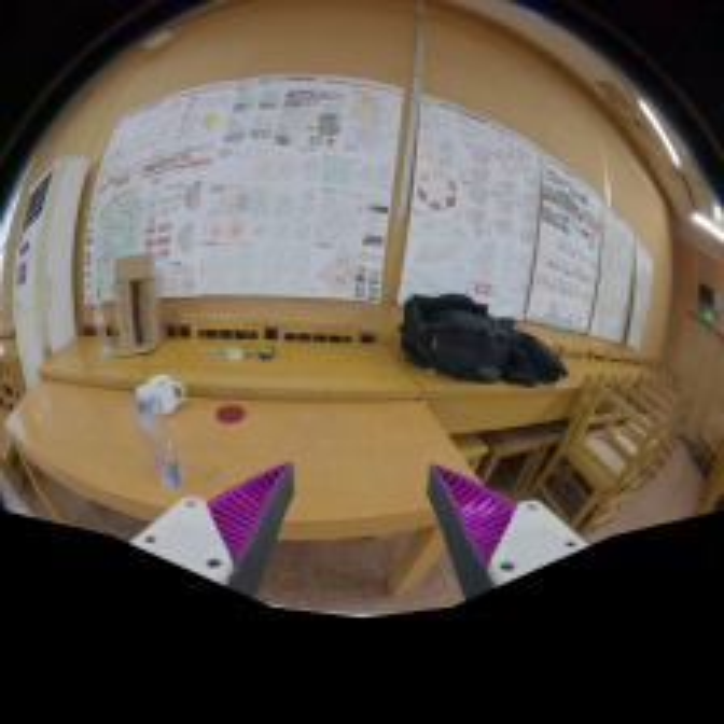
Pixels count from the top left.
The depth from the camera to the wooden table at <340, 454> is 26.6 in.
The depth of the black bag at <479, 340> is 38.8 in.
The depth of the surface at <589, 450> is 42.7 in.
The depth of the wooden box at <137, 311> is 36.7 in.
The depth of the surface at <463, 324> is 38.2 in.
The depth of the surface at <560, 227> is 52.1 in.
